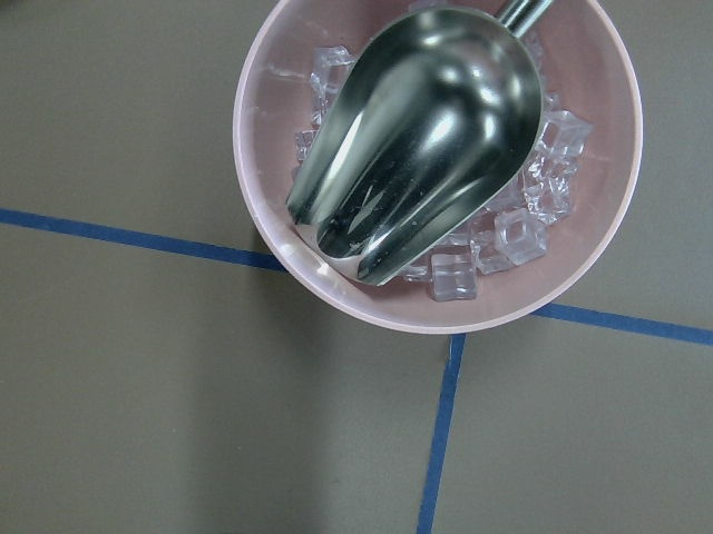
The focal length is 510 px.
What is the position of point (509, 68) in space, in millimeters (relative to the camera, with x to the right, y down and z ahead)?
(73, -95, 248)

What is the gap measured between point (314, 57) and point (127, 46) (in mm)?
145

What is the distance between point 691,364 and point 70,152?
0.45m

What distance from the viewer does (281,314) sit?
1.156ft

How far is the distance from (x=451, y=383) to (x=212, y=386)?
16.4 centimetres

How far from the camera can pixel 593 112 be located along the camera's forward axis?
0.932 ft

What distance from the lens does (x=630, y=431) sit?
0.35 m

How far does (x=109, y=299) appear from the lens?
35.5 centimetres

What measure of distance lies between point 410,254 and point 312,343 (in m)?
0.11

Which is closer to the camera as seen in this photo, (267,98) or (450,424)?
(267,98)

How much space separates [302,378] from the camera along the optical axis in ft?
1.16

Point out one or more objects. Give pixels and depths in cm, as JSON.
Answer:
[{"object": "pink bowl", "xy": [279, 89], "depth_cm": 28.5}, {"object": "metal scoop", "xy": [422, 134], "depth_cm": 26.3}]

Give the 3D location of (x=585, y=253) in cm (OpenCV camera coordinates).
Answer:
(11.4, -0.6, 25.9)

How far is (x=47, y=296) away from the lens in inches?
14.00

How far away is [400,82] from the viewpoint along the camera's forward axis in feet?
0.85

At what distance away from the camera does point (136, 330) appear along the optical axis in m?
0.35

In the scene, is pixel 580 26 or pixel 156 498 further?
pixel 156 498
